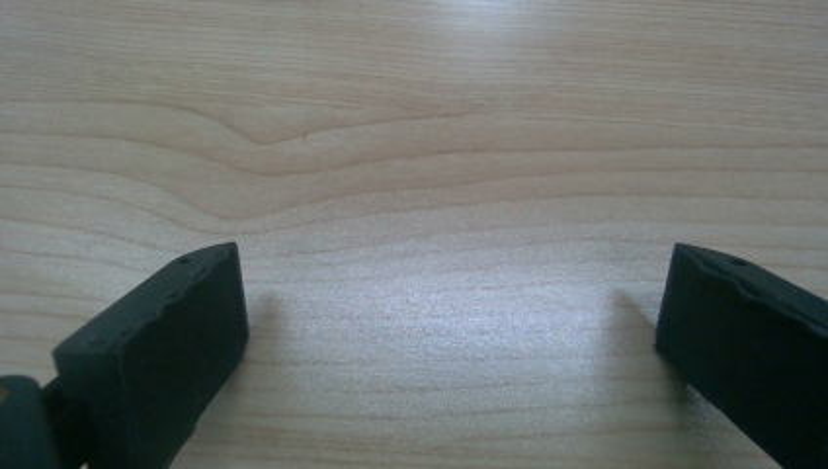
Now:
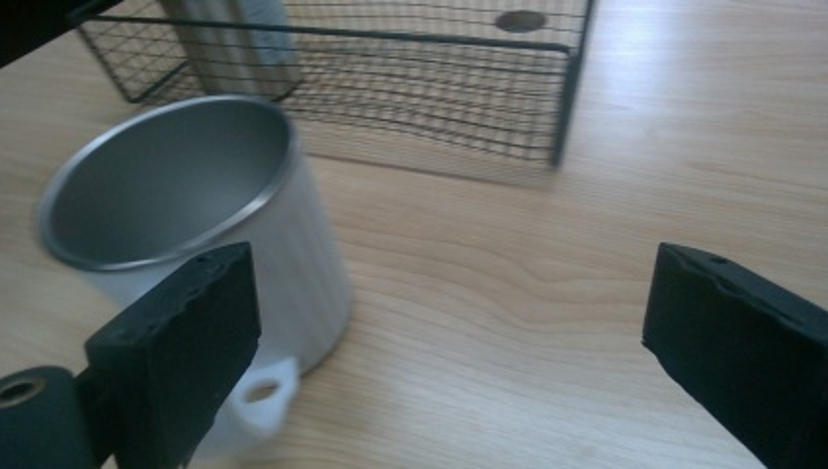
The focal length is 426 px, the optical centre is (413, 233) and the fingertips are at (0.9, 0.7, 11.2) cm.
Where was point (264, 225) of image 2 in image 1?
out of view
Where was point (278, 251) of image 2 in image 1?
out of view
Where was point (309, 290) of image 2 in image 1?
out of view
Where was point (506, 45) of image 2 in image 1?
out of view
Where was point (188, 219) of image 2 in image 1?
out of view
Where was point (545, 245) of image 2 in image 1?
[271, 82]
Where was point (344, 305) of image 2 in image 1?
out of view
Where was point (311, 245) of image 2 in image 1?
out of view
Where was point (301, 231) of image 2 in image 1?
out of view
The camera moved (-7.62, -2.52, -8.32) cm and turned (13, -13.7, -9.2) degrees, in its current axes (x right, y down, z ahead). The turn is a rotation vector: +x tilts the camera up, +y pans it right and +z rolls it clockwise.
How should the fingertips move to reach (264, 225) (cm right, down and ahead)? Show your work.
Same point in image 1: out of view, so can't triangulate
Estimated depth ≈ 13.0 cm
Right of the camera = (x - centre x) * depth / focal length = (264 - 413) * 13.0 / 426 = -4.5 cm
Down from the camera = (y - centre y) * depth / focal length = (225 - 233) * 13.0 / 426 = -0.2 cm
From the fingertips = (right, down, depth) - fingertips = (-4.5, -0.2, 13.0) - (0.9, 0.7, 11.2) = (-5.4, -0.9, 1.8) cm
If I closed now, would that point be between the fingertips? no
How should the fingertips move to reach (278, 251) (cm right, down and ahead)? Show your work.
Same point in image 1: out of view, so can't triangulate
Estimated depth ≈ 14.0 cm
Right of the camera = (x - centre x) * depth / focal length = (278 - 413) * 14.0 / 426 = -4.4 cm
Down from the camera = (y - centre y) * depth / focal length = (251 - 233) * 14.0 / 426 = 0.6 cm
From the fingertips = (right, down, depth) - fingertips = (-4.4, 0.6, 14.0) - (0.9, 0.7, 11.2) = (-5.3, -0.1, 2.8) cm
If I closed now, would that point be between the fingertips? no
